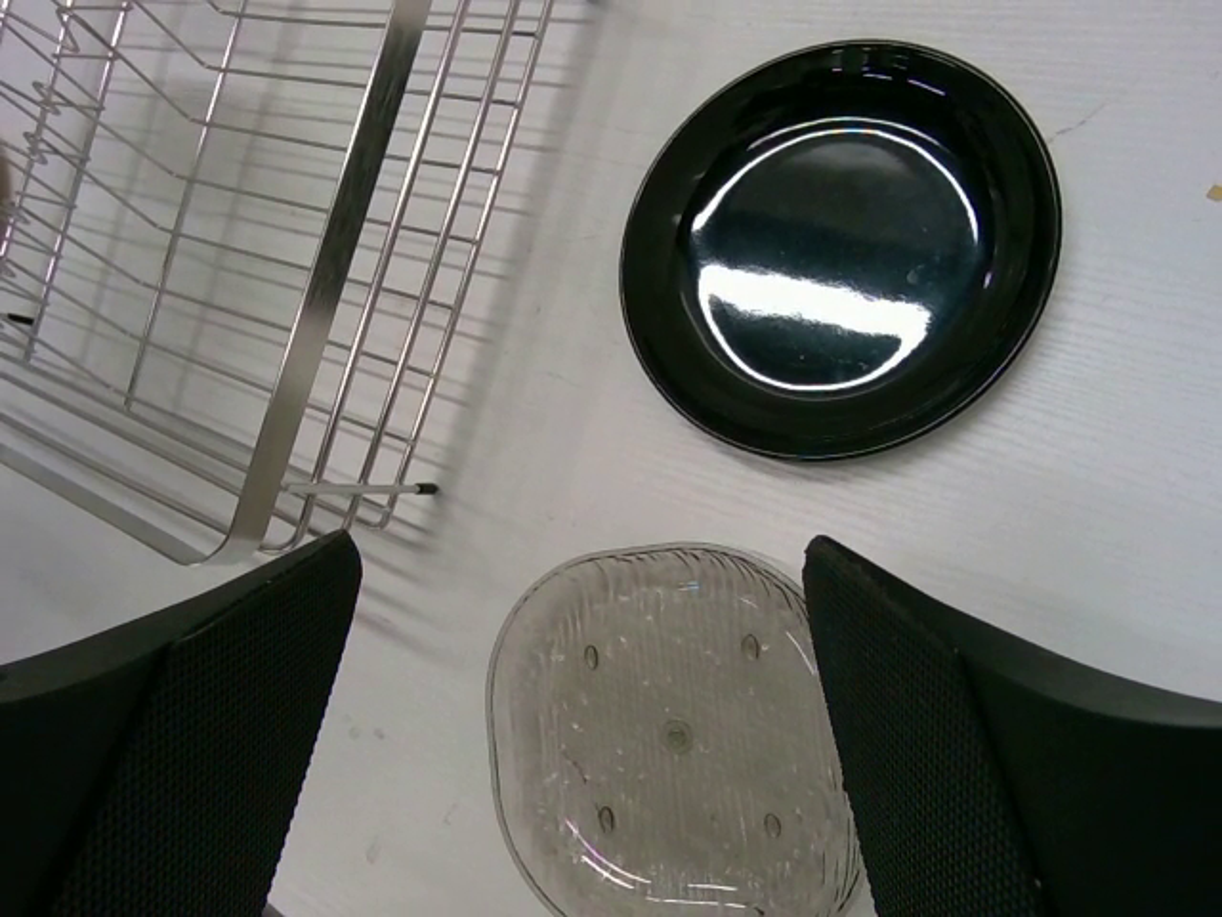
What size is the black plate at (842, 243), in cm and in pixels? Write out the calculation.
True span ≈ 14.9 cm
Edges: (637, 352), (1046, 148)
Apparent span = √((1046 − 637)² + (352 − 148)²) = 457 px
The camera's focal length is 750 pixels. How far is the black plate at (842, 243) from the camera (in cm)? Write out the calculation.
Distance from the camera = focal length × true span / apparent span = 750 × 14.9 / 457 = 24.5 cm
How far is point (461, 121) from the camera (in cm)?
35.6
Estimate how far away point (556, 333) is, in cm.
32.5
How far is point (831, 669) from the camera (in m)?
0.132
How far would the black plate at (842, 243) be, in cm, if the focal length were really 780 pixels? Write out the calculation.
Distance from the camera = focal length × true span / apparent span = 780 × 14.9 / 457 = 25.4 cm
